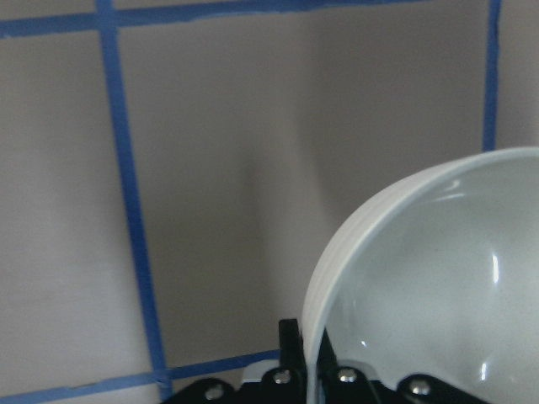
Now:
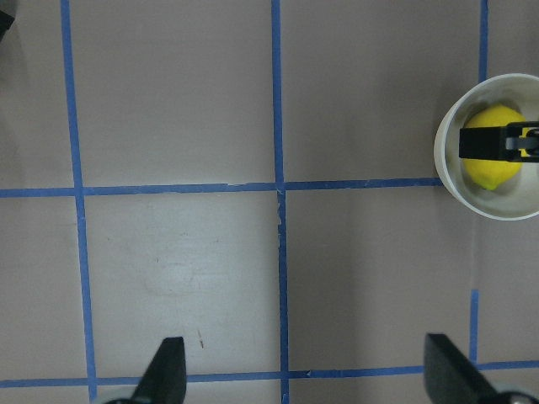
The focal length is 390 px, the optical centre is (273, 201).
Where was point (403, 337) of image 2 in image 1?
out of view
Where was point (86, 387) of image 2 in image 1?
out of view
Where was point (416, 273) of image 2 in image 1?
out of view
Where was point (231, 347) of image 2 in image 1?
out of view
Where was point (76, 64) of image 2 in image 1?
out of view
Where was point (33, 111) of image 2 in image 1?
out of view
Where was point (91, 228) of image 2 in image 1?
out of view
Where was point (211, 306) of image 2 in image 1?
out of view
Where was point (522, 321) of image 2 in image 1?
out of view
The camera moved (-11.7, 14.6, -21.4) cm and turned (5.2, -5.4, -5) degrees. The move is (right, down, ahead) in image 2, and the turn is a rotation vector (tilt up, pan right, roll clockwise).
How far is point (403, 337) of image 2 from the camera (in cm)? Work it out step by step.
In image 1: out of view, so can't triangulate
Depth by eye ≈ 49.1 cm
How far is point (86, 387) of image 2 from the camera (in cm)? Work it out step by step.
In image 1: out of view, so can't triangulate
Depth by eye ≈ 48.7 cm
